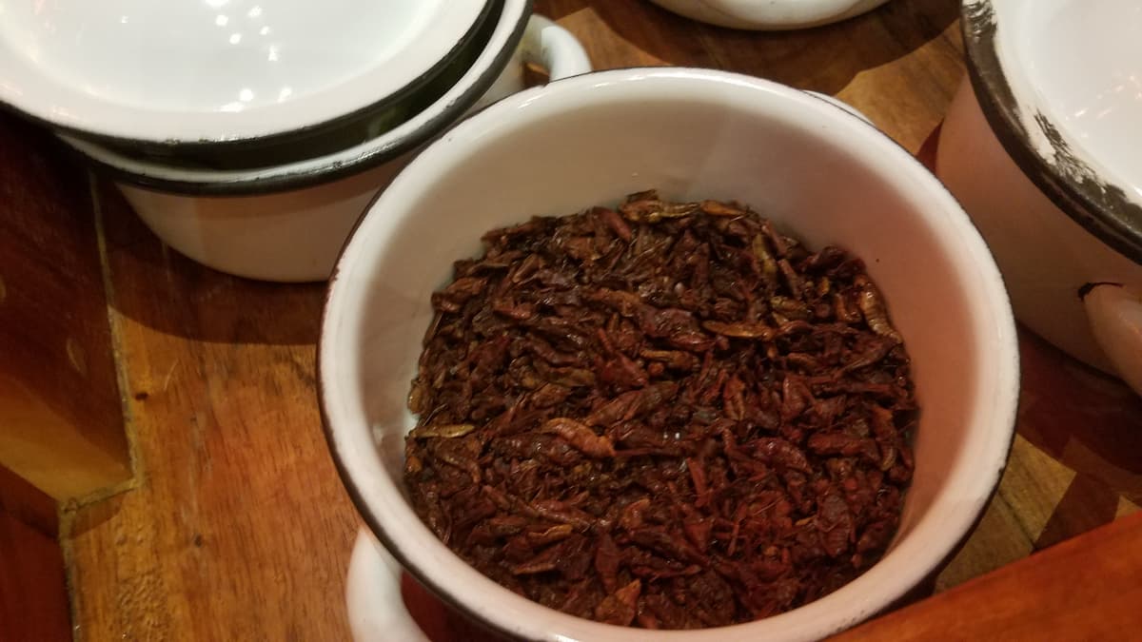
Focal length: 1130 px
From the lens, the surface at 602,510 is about 28 cm away.
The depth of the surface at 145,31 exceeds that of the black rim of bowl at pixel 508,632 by 6 cm.
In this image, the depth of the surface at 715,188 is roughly 33 cm.
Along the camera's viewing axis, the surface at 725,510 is 28 cm out.
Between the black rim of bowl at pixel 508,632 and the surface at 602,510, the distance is 6 cm.
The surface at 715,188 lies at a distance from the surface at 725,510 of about 10 cm.
